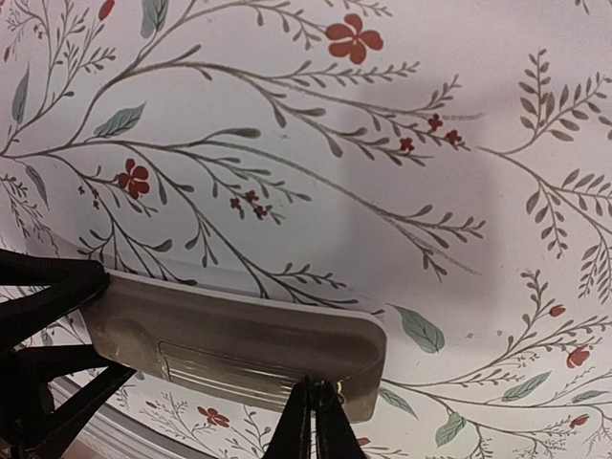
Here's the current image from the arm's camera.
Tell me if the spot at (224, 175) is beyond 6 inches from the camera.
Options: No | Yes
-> No
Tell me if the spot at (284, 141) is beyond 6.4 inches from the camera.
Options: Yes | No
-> No
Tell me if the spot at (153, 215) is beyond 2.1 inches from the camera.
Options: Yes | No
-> Yes
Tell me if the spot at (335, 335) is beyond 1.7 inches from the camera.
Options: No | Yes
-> Yes
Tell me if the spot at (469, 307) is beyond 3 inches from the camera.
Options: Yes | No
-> Yes
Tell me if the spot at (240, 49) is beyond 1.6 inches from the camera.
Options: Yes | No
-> Yes
